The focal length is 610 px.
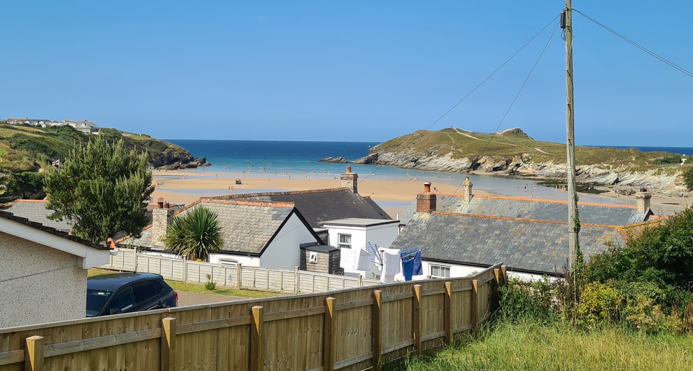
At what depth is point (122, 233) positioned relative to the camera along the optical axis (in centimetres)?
3422

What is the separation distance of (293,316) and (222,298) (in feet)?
51.7

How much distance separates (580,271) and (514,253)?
1189 centimetres

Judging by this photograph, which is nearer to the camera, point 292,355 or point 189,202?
point 292,355

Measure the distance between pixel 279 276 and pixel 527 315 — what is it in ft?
48.2

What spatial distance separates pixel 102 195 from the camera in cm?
2930

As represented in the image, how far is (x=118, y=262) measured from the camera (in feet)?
94.9

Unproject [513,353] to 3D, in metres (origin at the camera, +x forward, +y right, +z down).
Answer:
(9.65, 2.63, 2.66)

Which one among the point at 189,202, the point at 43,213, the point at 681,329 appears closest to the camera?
the point at 681,329

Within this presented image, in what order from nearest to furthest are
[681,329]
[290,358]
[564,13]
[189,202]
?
[290,358], [681,329], [564,13], [189,202]

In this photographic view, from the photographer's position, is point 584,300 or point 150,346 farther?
point 584,300

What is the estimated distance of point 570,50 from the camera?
1540 cm

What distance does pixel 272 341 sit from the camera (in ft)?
26.3

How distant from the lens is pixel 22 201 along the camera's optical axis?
37094 mm

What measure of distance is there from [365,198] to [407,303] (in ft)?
115

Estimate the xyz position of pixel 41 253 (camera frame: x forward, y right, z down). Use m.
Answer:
(11.91, -5.95, 1.32)

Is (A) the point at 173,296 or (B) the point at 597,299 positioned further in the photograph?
(A) the point at 173,296

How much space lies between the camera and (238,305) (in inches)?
300

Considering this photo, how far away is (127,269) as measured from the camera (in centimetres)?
2880

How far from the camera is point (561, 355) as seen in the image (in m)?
9.55

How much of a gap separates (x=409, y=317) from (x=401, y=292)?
48cm

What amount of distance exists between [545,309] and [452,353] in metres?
3.50

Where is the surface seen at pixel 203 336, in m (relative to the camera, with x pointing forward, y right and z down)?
(7.22, -1.69, 1.78)
